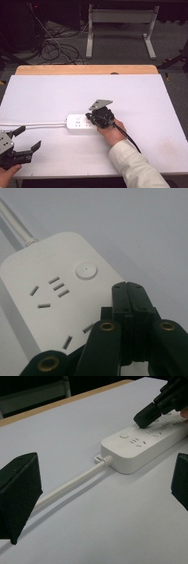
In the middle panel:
| depth reading for the round button at pixel 85,271 | 12.5 centimeters |
| width (the round button at pixel 85,271) | 1.5 centimeters |
